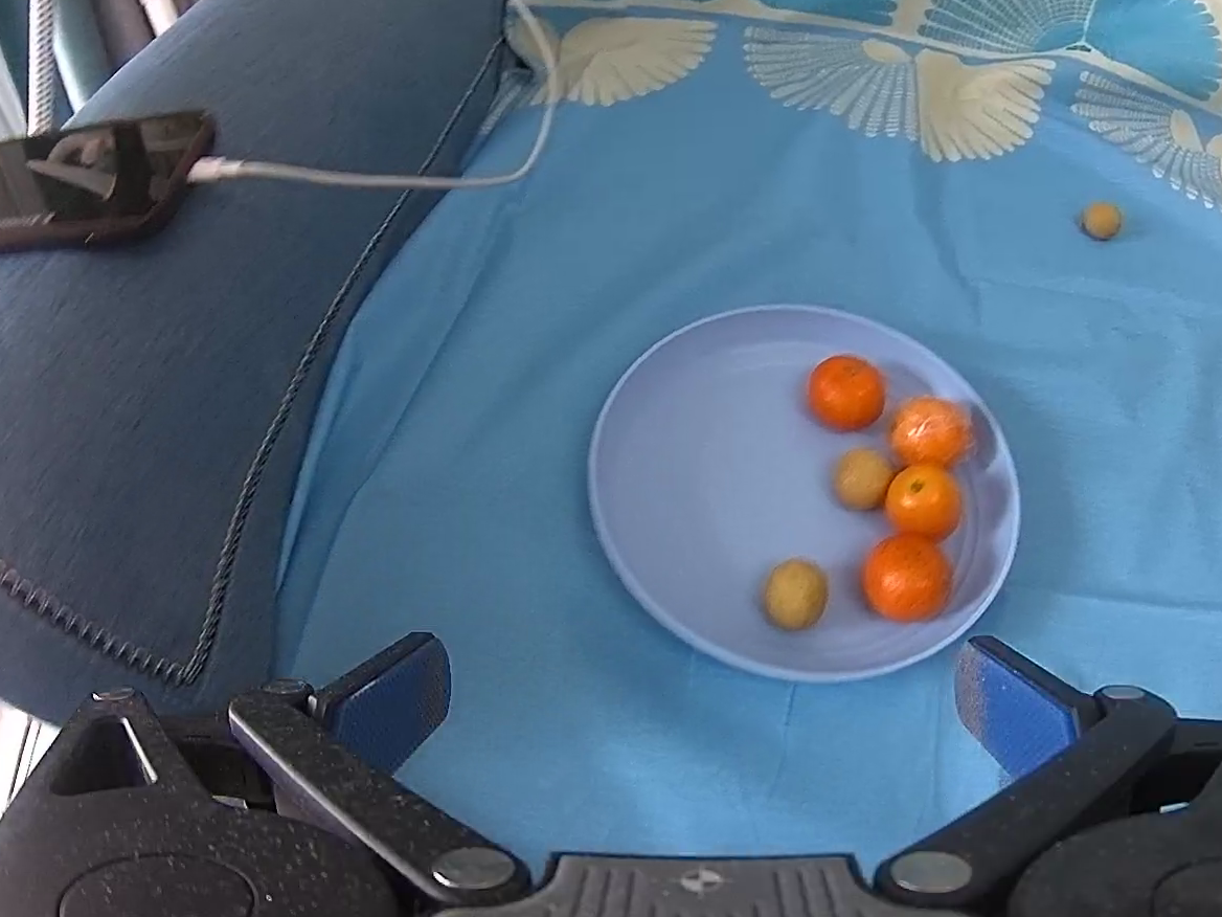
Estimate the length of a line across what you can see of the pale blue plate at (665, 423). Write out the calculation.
Actual span ~ 19.9 cm
Opposite edges: (588, 494), (1019, 494)
Span in the image = 1019 - 588 = 431 px
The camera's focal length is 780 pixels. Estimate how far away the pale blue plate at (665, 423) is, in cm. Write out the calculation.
Depth = focal length * actual span / span in the image = 780 * 19.9 / 431 = 36.0 cm
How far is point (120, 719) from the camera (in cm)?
7.4
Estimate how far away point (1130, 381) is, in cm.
41.5
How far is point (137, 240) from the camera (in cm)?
24.6
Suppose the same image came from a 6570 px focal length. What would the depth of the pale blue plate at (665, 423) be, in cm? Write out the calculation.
Depth = focal length * actual span / span in the image = 6570 * 19.9 / 431 = 303.3 cm
